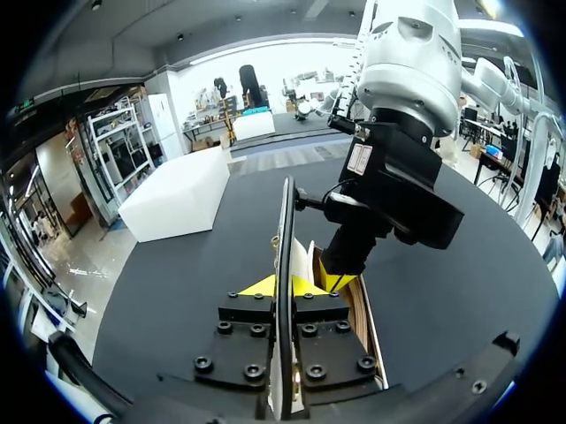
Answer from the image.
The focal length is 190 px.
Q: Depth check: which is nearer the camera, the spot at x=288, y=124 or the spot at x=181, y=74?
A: the spot at x=288, y=124
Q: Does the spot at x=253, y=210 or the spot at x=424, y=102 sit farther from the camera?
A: the spot at x=253, y=210
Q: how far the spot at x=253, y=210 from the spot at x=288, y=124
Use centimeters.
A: 145.0 cm
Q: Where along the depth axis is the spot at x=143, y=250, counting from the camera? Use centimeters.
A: 47.7 cm
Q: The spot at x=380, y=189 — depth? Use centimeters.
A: 11.9 cm
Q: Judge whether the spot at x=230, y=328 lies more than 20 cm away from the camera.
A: no
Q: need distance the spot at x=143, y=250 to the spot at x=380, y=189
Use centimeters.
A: 64.9 cm
